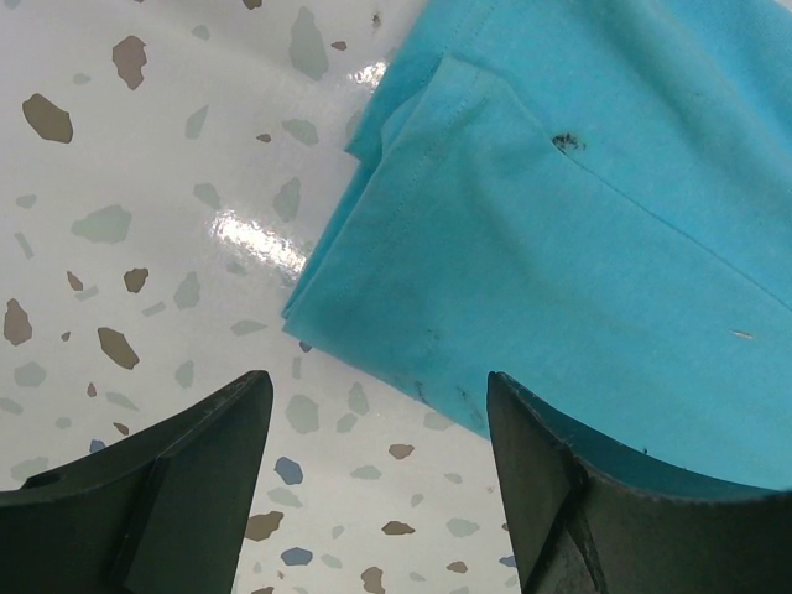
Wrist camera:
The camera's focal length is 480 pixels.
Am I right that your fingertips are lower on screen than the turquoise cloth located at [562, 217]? Yes.
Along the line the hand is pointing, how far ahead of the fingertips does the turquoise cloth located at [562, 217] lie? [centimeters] Approx. 6.5 centimeters.
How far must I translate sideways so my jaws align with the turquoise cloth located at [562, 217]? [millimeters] Right: 69 millimeters.
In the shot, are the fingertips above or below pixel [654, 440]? Above.
